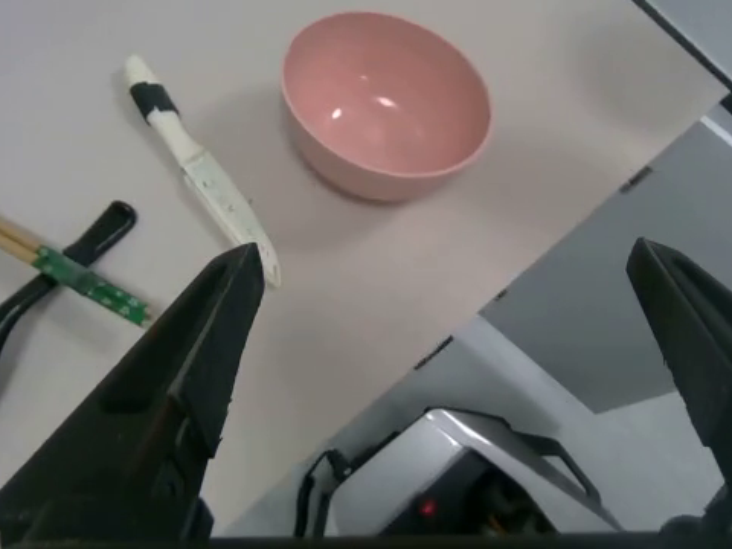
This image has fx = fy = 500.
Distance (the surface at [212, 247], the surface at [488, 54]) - 14 inches
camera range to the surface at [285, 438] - 11 inches
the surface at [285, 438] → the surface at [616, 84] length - 19 inches
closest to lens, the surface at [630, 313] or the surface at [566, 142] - the surface at [566, 142]
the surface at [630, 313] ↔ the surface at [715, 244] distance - 8 inches
